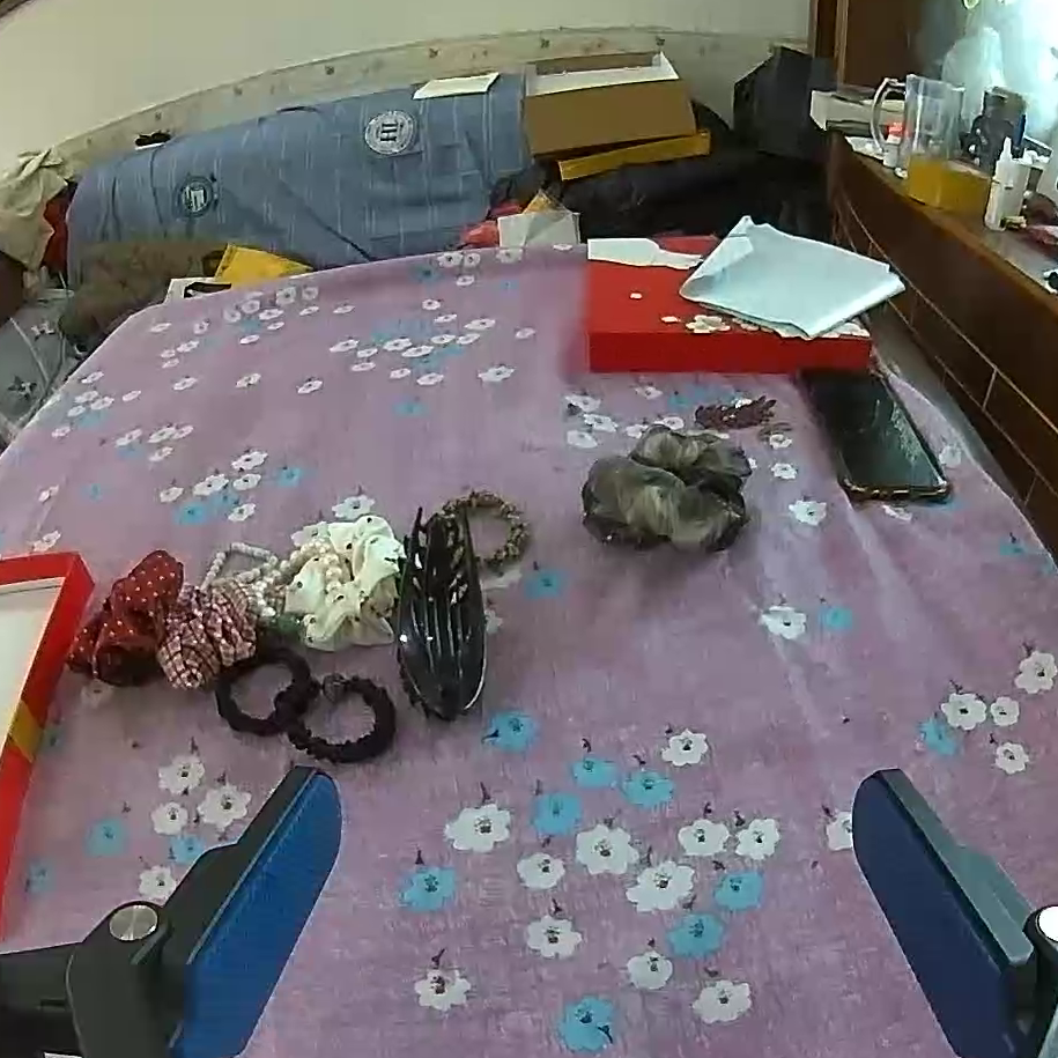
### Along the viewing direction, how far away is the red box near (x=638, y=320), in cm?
I'd say 54.5 cm.

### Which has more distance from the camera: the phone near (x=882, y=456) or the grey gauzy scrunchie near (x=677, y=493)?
The phone.

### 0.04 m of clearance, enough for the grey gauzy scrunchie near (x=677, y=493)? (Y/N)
N.

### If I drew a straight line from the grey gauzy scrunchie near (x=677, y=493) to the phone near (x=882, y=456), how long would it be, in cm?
Around 19.3 cm, point to point.

